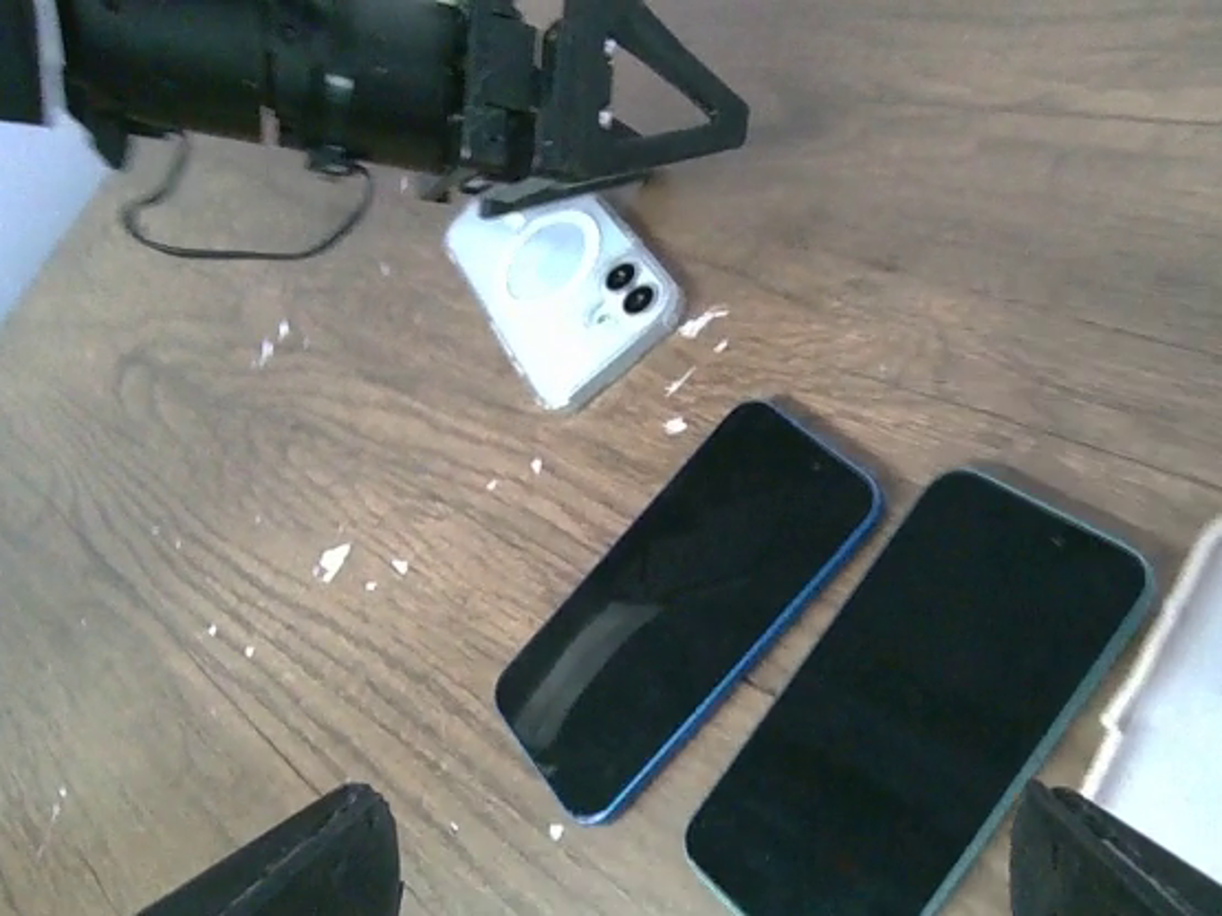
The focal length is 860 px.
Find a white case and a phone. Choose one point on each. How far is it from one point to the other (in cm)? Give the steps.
White case: at (536, 265), depth: about 38.2 cm
Phone: at (859, 802), depth: about 24.1 cm
Gap across the image: about 22.6 cm
Depth gap = 38.2 - 24.1 = 14.1 cm
Distance = sqrt(gap across the image^2 + depth gap^2) = sqrt(22.6^2 + 14.1^2) = 26.6 cm
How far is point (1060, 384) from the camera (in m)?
0.27
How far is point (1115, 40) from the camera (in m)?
0.31
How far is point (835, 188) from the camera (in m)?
0.34
